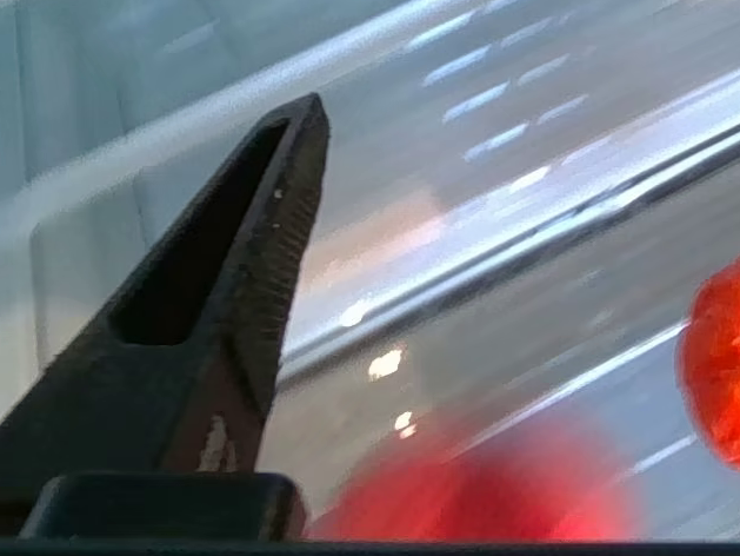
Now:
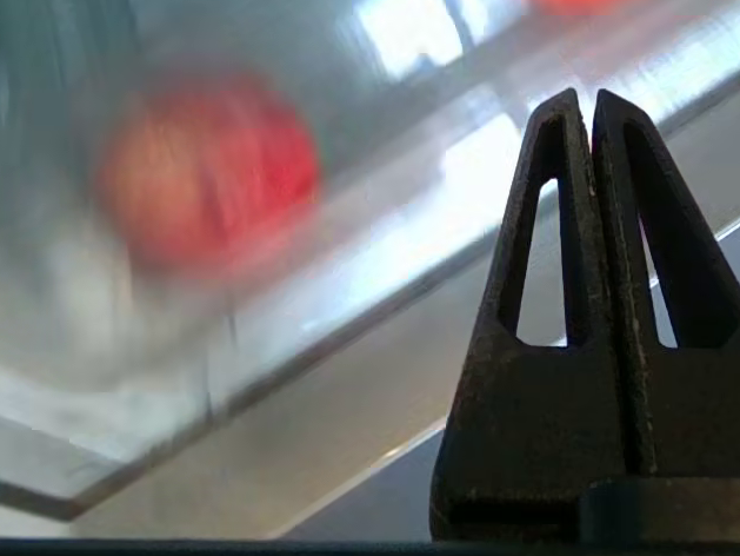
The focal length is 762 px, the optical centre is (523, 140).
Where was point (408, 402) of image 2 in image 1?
[356, 448]
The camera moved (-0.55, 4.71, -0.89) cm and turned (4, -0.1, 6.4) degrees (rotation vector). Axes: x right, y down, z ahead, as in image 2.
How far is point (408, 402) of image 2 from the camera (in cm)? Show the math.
In image 1: (356, 448)
Lens distortion: small
With the camera's turn undone = (356, 448) rotated by (-4, 0.1, -6.4) degrees = (392, 529)
Parallax in y = 529 − 402 = 127 px
Pixels from centre = 529 − 140 = 389 px
Depth = (focal length × move down − pixels from centre × move ahead) ÷ parallax = (762 × 4.71 − 389 × (-0.89)) ÷ 127 = (3589.02 − (-346.21)) ÷ 127 = 3935.23 ÷ 127 = 31.0 cm
